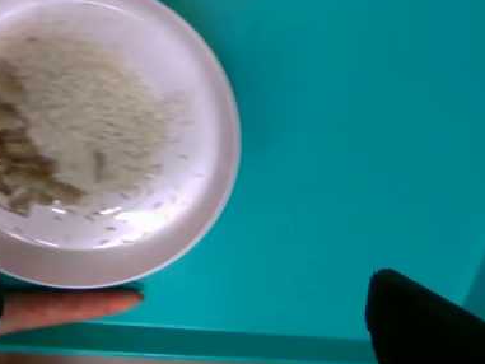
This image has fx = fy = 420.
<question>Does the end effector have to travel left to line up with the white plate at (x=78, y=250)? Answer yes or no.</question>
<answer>Yes.</answer>
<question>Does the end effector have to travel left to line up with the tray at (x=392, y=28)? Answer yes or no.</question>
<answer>No.</answer>
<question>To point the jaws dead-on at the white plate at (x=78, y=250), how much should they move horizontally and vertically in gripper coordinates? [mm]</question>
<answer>70 millimetres left, 113 millimetres down.</answer>
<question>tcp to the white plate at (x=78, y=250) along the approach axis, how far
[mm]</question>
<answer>141 millimetres.</answer>
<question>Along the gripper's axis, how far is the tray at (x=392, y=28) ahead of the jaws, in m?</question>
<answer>0.179 metres.</answer>
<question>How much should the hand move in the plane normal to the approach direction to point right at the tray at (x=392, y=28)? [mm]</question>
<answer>124 millimetres right, 23 millimetres up.</answer>
